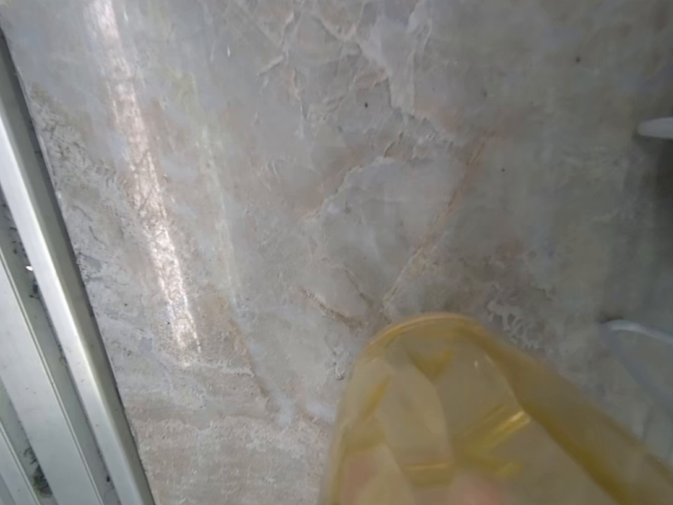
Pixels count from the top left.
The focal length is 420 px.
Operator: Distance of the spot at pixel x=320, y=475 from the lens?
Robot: Roughly 0.194m.
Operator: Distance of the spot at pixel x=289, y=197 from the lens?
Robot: Roughly 0.155m.
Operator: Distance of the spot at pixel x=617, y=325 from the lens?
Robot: Roughly 0.182m.
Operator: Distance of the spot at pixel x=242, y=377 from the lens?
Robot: Roughly 0.174m.
